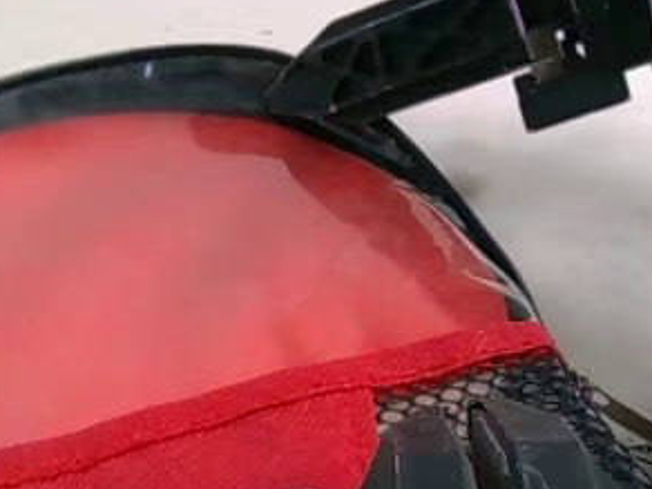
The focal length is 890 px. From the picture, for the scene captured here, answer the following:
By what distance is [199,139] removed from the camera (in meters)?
0.24

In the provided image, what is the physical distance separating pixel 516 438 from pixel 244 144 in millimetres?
169

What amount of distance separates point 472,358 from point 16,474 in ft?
0.28

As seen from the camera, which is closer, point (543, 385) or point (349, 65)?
point (543, 385)

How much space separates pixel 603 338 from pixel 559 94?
0.07 m

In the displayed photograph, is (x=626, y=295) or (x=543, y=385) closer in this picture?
(x=543, y=385)

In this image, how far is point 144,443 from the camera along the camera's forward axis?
0.16 meters

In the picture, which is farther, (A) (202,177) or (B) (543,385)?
(A) (202,177)

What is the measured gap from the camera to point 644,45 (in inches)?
8.13

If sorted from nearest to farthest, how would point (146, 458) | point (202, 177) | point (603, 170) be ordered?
point (146, 458) < point (202, 177) < point (603, 170)

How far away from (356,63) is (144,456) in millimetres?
121

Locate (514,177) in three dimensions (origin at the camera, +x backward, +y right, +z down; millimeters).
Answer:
(-328, 70, -24)

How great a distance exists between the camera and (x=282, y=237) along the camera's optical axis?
21.8cm

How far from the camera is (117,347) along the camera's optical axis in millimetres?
187

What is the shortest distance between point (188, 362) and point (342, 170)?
7.4 centimetres

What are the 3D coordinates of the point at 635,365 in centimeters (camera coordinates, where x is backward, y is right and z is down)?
(-24.1, 8.6, 3.4)

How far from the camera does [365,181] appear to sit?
0.23 m

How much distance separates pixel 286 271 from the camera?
0.21 meters

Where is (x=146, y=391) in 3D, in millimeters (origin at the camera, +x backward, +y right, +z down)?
(-177, -36, 30)

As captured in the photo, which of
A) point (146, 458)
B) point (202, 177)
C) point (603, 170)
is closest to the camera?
point (146, 458)

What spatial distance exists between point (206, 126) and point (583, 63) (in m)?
0.10

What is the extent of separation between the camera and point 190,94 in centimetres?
24.6

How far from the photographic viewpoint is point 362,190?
22.9 centimetres
